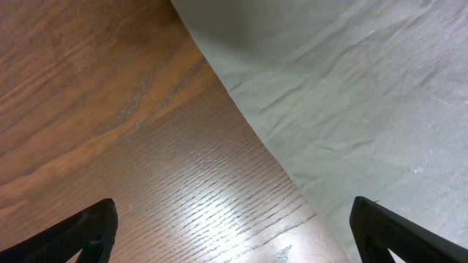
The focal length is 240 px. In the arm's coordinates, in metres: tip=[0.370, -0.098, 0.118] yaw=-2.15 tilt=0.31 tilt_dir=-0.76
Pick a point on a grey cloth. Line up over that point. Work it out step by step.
Grey cloth: at (341, 70)
Going straight down, the gripper lands at: (224, 151)
Gap right in the image ≈ 0.094 m
Gap up in the image ≈ 0.072 m
Image right, in the arm's axes = (cos(yaw), sin(yaw)) = (cos(-2.15), sin(-2.15)) = (-0.547, -0.837)
Image up, in the arm's axes = (-sin(yaw), cos(yaw)) = (0.837, -0.547)
Move = gap right × image right + gap up × image up = 0.094 × (-0.547, -0.837) + 0.072 × (0.837, -0.547) = (0.009, -0.118) m
Goal = tip + move = (0.370, -0.098) + (0.009, -0.118) = (0.379, -0.216) m
Distance to move = √(0.009² + (-0.118)²) = 0.118 m
Already lined up (within 0.02 m)? 0.118 ≥ 0.02, so no
